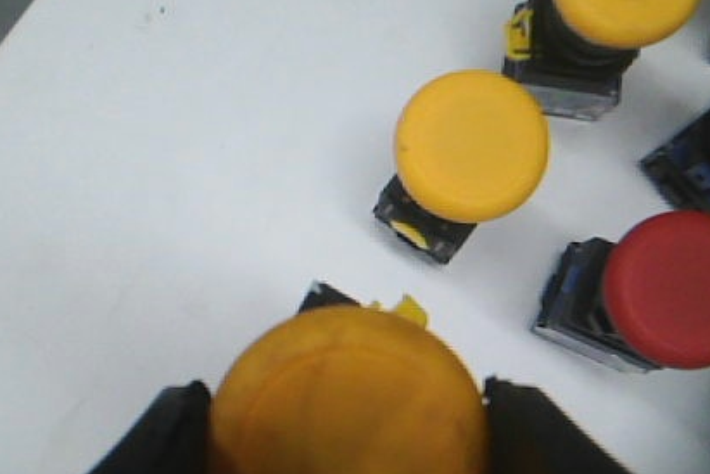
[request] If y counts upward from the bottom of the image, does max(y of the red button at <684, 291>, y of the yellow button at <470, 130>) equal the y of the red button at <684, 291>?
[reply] No.
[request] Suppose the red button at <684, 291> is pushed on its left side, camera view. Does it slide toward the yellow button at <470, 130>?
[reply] No.
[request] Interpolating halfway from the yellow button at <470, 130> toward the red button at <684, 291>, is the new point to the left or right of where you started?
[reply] Right.
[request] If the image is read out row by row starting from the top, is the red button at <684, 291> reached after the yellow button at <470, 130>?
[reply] Yes.
